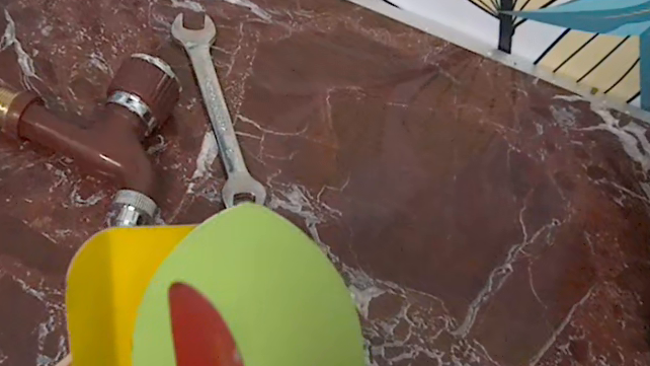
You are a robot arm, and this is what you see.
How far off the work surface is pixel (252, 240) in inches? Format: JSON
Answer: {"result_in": 6.7}
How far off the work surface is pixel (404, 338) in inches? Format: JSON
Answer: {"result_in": 0.0}
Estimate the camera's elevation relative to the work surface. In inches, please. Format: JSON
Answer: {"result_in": 13.5}
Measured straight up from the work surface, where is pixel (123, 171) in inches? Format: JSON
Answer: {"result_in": 0.7}
